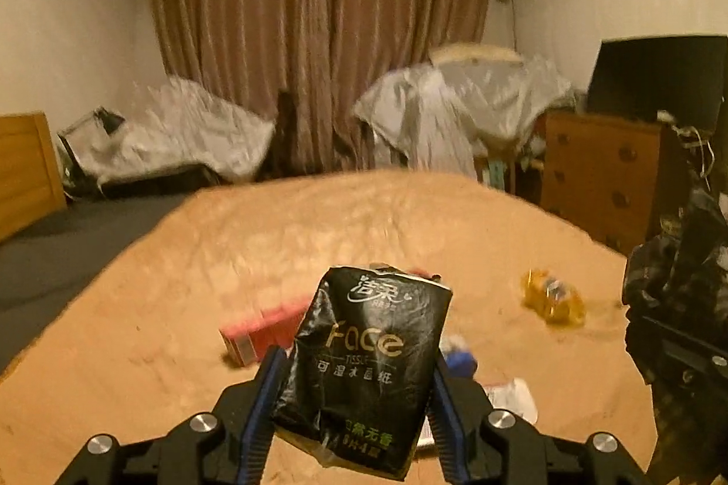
How wide does the hand have to open to take the black tissue pack? Measure in millimetres. A rough figure will do. 44
What's the depth of the black tissue pack in this frame? Measure in millimetres. A rough figure will do. 102
